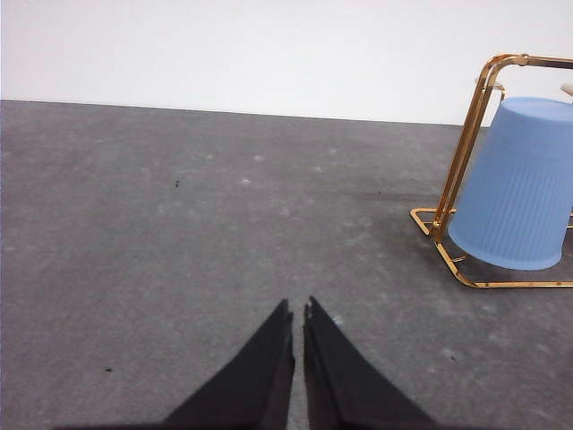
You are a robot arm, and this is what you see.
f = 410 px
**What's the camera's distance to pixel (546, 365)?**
around 0.278 m

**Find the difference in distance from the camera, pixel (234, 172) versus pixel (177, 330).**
around 0.220 m

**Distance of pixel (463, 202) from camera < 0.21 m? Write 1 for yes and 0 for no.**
0

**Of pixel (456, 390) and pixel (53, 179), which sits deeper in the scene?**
pixel (53, 179)

